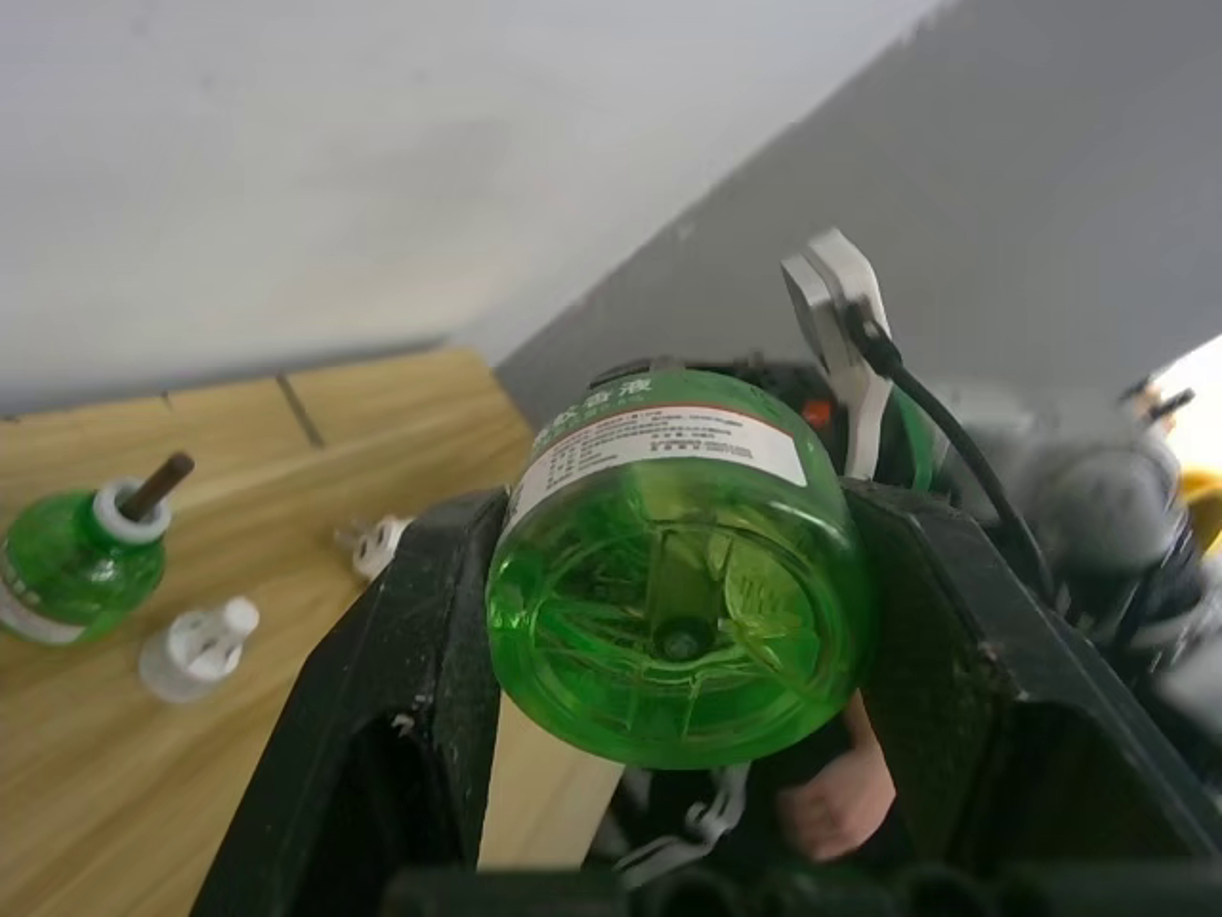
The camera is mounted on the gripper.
gripper aperture needed for the bottle at pixel column 680, row 610, in centimetres? Number only.
4
Give me the depth of the bottle at pixel column 680, row 610. In centimetres, please. Number only.
8
